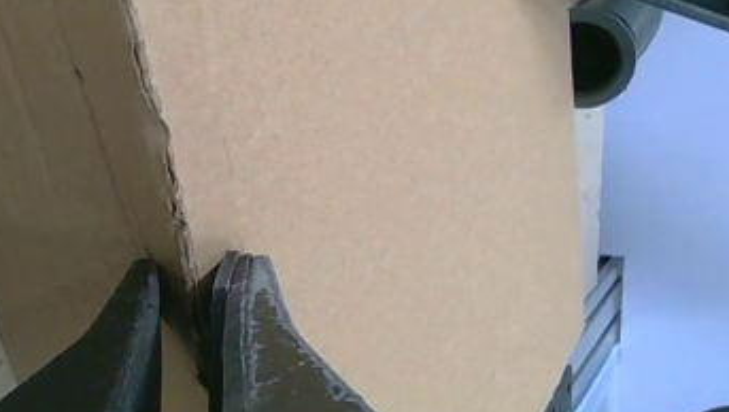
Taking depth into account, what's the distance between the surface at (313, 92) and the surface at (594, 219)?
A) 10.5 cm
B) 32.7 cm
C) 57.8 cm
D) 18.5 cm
C
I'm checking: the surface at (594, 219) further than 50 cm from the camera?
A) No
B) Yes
B
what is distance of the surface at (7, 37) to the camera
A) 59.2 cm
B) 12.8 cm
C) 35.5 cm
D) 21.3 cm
B
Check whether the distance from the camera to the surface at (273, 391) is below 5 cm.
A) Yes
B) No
B
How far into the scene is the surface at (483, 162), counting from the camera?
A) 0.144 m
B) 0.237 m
B
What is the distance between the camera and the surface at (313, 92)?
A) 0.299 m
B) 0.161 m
B
